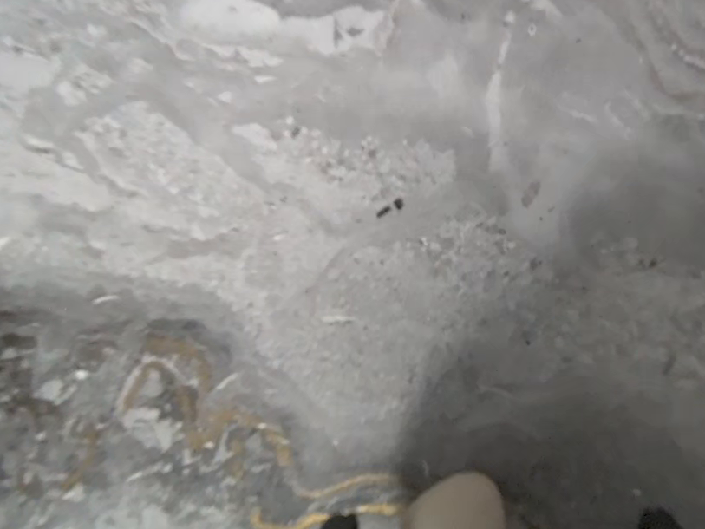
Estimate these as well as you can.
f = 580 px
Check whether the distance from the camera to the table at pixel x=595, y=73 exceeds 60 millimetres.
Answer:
yep
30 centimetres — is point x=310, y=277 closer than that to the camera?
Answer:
yep
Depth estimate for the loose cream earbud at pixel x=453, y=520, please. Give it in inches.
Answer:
roughly 4.2 inches
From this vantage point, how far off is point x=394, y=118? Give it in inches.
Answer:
roughly 4.7 inches
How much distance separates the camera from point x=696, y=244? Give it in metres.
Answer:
roughly 0.099 metres
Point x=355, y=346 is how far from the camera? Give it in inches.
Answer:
roughly 4.8 inches
